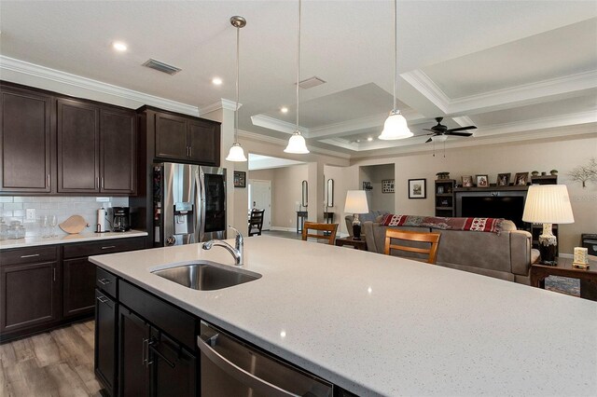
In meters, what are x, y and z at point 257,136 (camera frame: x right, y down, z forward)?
(-0.78, -1.20, 5.73)

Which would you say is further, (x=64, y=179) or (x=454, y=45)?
(x=64, y=179)

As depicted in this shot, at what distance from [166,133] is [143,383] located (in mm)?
2840

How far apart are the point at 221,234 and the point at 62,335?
183cm

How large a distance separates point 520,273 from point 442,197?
4.39 meters

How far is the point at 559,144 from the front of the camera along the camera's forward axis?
5875 millimetres

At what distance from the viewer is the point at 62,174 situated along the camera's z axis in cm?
302

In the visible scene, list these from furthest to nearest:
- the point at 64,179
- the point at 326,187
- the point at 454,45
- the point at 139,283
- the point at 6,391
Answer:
the point at 326,187, the point at 64,179, the point at 454,45, the point at 6,391, the point at 139,283

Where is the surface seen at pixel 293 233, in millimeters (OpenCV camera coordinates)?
(-180, 1225, 10398)

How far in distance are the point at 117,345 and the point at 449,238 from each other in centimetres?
329

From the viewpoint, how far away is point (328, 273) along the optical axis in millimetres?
1564

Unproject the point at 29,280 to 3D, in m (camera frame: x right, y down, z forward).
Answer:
(-2.43, 0.74, 2.68)

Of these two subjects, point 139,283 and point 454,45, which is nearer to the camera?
point 139,283

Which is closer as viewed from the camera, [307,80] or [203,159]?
[307,80]

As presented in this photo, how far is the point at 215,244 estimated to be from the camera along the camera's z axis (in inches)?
71.1

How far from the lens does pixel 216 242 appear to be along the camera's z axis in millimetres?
1848

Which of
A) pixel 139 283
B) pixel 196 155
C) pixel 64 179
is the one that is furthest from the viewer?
pixel 196 155

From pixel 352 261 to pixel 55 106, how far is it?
10.7ft

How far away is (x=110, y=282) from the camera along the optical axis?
1.75 meters

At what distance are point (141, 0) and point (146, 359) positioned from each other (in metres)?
2.21

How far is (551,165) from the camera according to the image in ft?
19.5

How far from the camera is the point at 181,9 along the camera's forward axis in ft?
6.88

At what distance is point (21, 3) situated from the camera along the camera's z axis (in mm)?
2029
